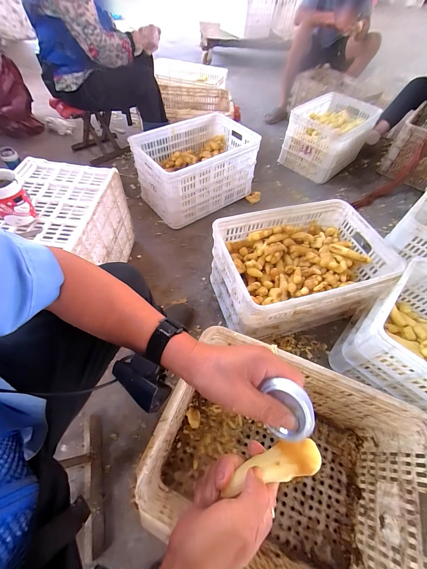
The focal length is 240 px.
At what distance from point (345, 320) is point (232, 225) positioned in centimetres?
56.6

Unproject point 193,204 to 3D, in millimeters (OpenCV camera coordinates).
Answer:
(-92, -376, 1109)

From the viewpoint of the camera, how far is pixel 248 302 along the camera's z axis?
0.606 meters

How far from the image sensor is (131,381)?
0.859 ft

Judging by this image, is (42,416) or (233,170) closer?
(42,416)

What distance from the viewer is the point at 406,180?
1443 millimetres

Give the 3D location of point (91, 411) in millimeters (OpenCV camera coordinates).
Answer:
(-357, 372, 687)

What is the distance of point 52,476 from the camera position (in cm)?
34.7

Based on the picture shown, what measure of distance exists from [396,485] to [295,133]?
160.1 cm

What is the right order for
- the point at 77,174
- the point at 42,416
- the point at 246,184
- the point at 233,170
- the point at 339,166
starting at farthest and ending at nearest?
the point at 339,166 → the point at 246,184 → the point at 233,170 → the point at 77,174 → the point at 42,416

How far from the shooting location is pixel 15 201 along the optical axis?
573 mm

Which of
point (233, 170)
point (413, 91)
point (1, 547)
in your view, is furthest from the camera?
point (413, 91)

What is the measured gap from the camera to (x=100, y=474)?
614 mm

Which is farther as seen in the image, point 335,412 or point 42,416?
point 335,412

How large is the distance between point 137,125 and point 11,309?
1.836 m

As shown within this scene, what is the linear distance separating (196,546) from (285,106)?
8.509 feet

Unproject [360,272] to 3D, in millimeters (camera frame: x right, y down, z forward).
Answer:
(524, -41, 841)

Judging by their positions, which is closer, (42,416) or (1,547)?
(1,547)

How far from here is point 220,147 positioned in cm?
127.7

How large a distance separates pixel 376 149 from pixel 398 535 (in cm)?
198.2

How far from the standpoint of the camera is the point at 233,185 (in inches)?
47.02

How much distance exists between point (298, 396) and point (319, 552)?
623 mm

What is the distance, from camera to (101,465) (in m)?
0.623
